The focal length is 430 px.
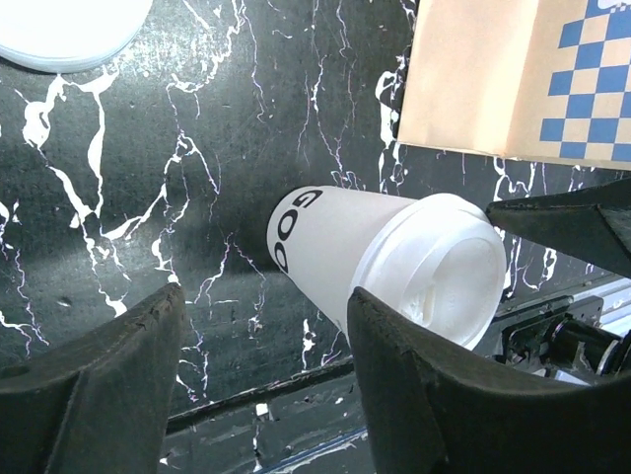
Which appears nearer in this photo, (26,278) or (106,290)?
(26,278)

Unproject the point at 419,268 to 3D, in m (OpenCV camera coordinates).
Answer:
(0.041, 0.013, 0.176)

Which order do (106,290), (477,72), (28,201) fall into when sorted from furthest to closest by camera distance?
1. (477,72)
2. (106,290)
3. (28,201)

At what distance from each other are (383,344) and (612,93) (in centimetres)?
19.0

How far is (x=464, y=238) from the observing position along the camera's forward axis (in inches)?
7.44

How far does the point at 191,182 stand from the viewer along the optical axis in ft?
0.78

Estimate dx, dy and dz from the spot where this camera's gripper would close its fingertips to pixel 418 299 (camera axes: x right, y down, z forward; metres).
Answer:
(0.060, 0.007, 0.033)

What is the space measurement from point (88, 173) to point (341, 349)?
0.742 ft

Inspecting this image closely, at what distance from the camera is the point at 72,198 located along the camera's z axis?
20.2cm

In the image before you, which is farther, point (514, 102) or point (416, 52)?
point (416, 52)

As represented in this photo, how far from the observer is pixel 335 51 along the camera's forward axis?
271 mm

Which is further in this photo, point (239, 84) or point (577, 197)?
point (239, 84)

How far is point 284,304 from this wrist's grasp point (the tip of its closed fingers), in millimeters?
151

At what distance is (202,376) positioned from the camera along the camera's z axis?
10.74 inches

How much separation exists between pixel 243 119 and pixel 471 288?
0.499 ft

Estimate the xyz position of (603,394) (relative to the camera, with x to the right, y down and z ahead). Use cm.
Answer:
(2.7, 1.5, 4.3)

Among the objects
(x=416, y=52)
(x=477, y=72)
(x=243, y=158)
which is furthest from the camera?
(x=416, y=52)

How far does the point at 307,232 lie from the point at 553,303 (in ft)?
1.36

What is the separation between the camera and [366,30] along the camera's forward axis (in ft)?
0.92

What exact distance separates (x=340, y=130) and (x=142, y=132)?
0.427 ft

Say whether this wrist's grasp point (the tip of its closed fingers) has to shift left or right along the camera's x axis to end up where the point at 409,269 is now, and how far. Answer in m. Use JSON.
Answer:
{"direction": "right", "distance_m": 0.055}

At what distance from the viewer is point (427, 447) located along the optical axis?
77 millimetres

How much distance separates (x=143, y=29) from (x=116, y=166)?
6.9cm

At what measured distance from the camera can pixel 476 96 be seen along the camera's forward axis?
0.901ft

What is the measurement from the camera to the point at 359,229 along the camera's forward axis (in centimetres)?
19.4

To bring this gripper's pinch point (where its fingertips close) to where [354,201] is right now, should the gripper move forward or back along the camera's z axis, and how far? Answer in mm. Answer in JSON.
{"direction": "forward", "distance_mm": 72}

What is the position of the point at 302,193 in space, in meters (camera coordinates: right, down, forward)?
(-0.009, -0.027, 0.266)
